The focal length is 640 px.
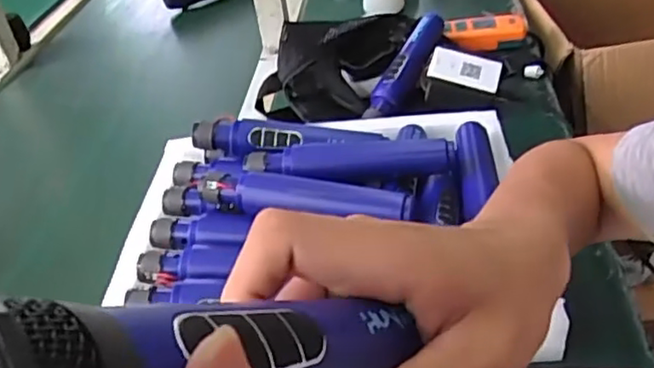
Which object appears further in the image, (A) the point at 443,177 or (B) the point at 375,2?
(B) the point at 375,2

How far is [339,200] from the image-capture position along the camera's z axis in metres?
0.537

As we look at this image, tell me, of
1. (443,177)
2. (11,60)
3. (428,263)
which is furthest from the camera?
(11,60)

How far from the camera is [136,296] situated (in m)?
0.503

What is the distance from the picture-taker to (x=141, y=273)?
0.542 metres

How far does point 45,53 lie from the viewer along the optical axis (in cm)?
109.8

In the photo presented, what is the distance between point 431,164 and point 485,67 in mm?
232

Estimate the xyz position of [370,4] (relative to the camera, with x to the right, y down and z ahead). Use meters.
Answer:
(0.069, -0.286, 1.029)

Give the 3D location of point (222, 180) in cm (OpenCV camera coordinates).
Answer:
(-9.2, -0.3, 56.9)

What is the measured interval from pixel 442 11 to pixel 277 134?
58.3 centimetres

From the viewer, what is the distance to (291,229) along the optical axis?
201 millimetres

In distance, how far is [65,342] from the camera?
10.8 centimetres

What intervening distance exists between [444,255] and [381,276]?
25 mm

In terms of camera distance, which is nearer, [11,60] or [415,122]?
[415,122]

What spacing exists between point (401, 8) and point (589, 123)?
34.4 centimetres

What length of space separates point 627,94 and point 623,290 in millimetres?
431

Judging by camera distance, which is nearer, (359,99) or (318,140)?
(318,140)

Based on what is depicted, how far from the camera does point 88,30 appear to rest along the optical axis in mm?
1193

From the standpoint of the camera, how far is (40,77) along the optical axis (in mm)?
1062

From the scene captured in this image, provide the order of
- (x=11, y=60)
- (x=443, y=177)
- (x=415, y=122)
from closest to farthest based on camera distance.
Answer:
(x=443, y=177)
(x=415, y=122)
(x=11, y=60)

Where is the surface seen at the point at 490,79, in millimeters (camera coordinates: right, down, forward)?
(188, -120, 742)

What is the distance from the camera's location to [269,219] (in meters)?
0.200

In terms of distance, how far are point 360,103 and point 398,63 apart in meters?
0.065
